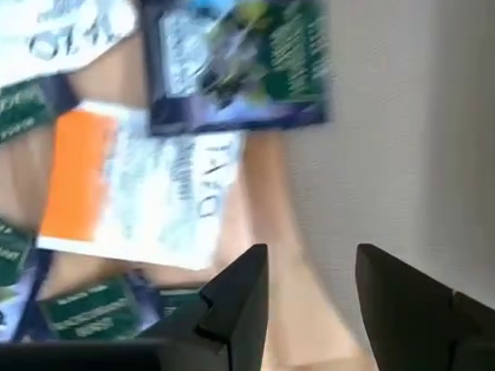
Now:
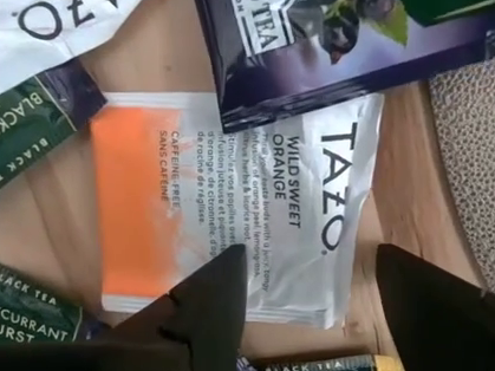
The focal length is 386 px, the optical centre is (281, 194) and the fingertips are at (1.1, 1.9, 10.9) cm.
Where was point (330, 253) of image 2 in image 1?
[205, 218]
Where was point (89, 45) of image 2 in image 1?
[72, 68]
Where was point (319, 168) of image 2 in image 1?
[202, 165]
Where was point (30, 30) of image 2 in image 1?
[35, 52]
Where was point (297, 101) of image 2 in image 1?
[194, 126]
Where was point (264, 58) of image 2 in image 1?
[179, 98]
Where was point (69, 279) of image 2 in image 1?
[25, 215]
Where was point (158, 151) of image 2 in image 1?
[102, 141]
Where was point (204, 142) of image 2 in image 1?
[133, 140]
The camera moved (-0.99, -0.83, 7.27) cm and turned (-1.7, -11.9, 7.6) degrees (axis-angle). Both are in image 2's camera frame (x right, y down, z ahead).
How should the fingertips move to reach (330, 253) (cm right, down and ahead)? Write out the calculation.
In image 1: (205, 218)
Lens distortion: small
Without the rotation = (205, 218) rotated by (1.7, 11.9, -7.6) degrees = (289, 211)
Disparity in y = 211 - 253 = -42 px
Pixels from centre = 211 - 194 = 17 px
Depth = (focal length * move down - pixels from centre * move ahead) / disparity = (386 * (-0.83) - 17 * 7.27) / (-42) = (-320.38 - 123.59) / (-42) = -443.97 / (-42) = 10.6 cm
Right of the camera = (x - centre x) * depth / focal length = (330 - 281) * 10.6 / 386 = 1.3 cm
Down from the camera = (y - centre y) * depth / focal length = (253 - 194) * 10.6 / 386 = 1.6 cm
Offset = (right, down, depth) - fingertips = (1.3, 1.6, 10.6) - (1.1, 1.9, 10.9) = (0.2, -0.3, -0.3) cm
Would closing now pinch that exact spot? yes
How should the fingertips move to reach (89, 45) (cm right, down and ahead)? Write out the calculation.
In image 1: (72, 68)
Lens distortion: small
Without the rotation = (72, 68) rotated by (1.7, 11.9, -7.6) degrees = (151, 88)
Disparity in x = 151 - 89 = 62 px
Pixels from centre = 151 - 281 = -130 px
Depth = (focal length * move right - pixels from centre * move ahead) / disparity = (386 * (-0.99) - (-130) * 7.27) / 62 = (-382.14 - (-945.1)) / 62 = 562.96 / 62 = 9.1 cm
Right of the camera = (x - centre x) * depth / focal length = (89 - 281) * 9.1 / 386 = -4.5 cm
Down from the camera = (y - centre y) * depth / focal length = (45 - 194) * 9.1 / 386 = -3.5 cm
Offset = (right, down, depth) - fingertips = (-4.5, -3.5, 9.1) - (1.1, 1.9, 10.9) = (-5.6, -5.4, -1.8) cm
Would closing now pinch that exact spot? no
